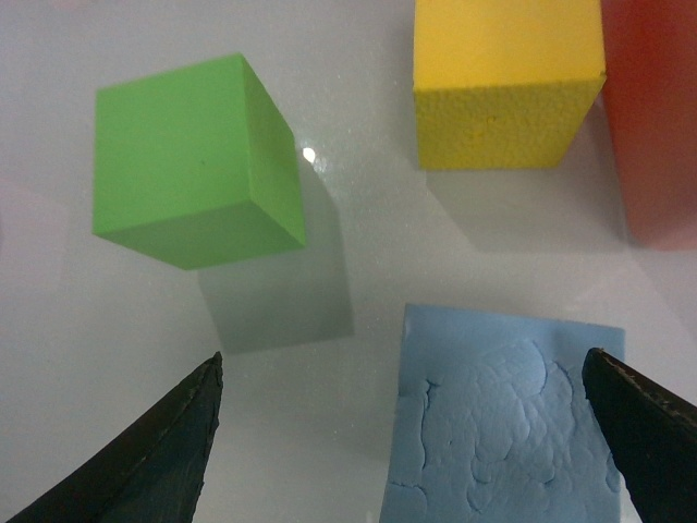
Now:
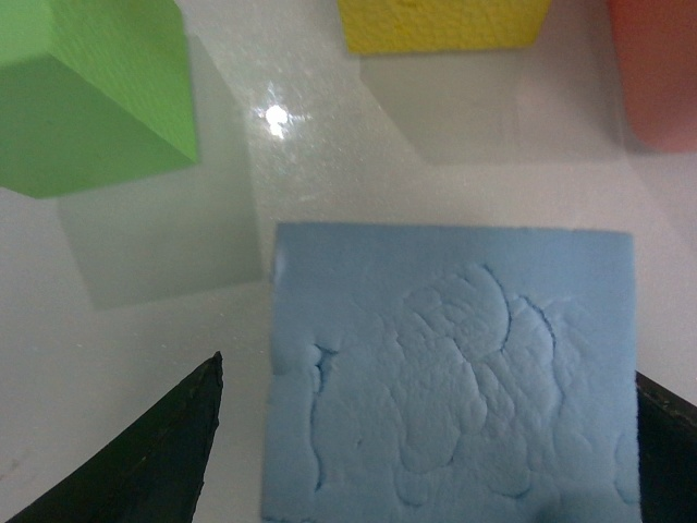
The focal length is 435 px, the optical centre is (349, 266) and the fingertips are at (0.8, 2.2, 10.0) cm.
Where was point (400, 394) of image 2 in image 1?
[477, 414]
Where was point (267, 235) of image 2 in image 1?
[358, 303]
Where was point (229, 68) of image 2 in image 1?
[327, 175]
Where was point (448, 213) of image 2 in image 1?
[495, 288]
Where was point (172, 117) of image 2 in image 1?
[294, 217]
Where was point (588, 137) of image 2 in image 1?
[600, 234]
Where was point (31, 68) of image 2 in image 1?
[232, 208]
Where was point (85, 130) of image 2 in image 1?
[244, 234]
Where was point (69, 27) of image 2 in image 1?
[256, 179]
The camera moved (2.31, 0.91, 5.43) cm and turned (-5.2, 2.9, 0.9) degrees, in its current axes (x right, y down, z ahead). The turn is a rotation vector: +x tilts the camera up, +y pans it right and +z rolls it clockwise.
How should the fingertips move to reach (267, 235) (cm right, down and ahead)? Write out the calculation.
Same point in image 1: (358, 303)
Lens distortion: small
Corrected for the turn = (358, 303) rotated by (5.2, -2.9, -0.9) degrees = (336, 263)
Shift in x = 336 - 267 = 69 px
Pixels from centre = 336 - 349 = -13 px
Depth = (focal length * move right - pixels from centre * move ahead) / shift = (435 * 2.31 - (-13) * 5.43) / 69 = (1004.85 - (-70.59)) / 69 = 1075.44 / 69 = 15.6 cm
Right of the camera = (x - centre x) * depth / focal length = (267 - 349) * 15.6 / 435 = -2.9 cm
Down from the camera = (y - centre y) * depth / focal length = (235 - 266) * 15.6 / 435 = -1.1 cm
From the fingertips = (right, down, depth) - fingertips = (-2.9, -1.1, 15.6) - (0.8, 2.2, 10.0) = (-3.7, -3.3, 5.6) cm
Would the fingertips close on that exact spot? no
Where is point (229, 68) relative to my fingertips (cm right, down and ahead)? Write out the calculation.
Same point in image 1: (327, 175)
Lens distortion: small
Corrected for the turn = (327, 175) rotated by (5.2, -2.9, -0.9) degrees = (302, 133)
Shift in x = 302 - 229 = 73 px
Pixels from centre = 302 - 349 = -47 px
Depth = (focal length * move right - pixels from centre * move ahead) / shift = (435 * 2.31 - (-47) * 5.43) / 73 = (1004.85 - (-255.21)) / 73 = 1260.06 / 73 = 17.3 cm
Right of the camera = (x - centre x) * depth / focal length = (229 - 349) * 17.3 / 435 = -4.8 cm
Down from the camera = (y - centre y) * depth / focal length = (68 - 266) * 17.3 / 435 = -7.9 cm
From the fingertips = (right, down, depth) - fingertips = (-4.8, -7.9, 17.3) - (0.8, 2.2, 10.0) = (-5.6, -10.1, 7.3) cm
Would the fingertips close on that exact spot? no
